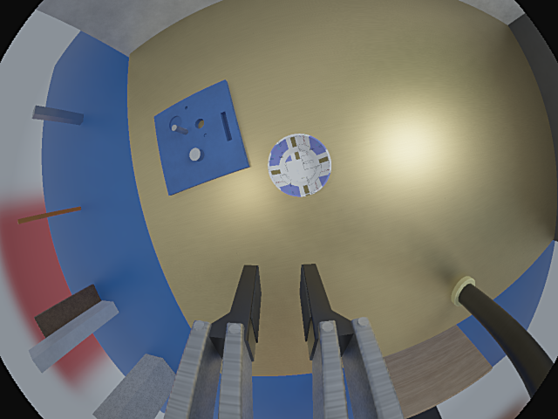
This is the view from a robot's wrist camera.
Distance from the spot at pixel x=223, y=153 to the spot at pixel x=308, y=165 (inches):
6.5
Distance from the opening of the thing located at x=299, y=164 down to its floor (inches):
1.5
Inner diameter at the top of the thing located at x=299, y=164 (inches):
4.0
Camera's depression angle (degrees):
79
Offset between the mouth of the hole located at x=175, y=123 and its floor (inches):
0.2
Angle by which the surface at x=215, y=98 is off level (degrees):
0
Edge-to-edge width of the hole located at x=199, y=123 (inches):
0.9
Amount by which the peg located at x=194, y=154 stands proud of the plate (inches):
0.7
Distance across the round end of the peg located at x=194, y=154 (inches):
1.0
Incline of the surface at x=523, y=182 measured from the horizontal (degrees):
0
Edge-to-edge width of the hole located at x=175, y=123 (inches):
1.4
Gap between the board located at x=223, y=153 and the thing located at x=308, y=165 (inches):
2.0
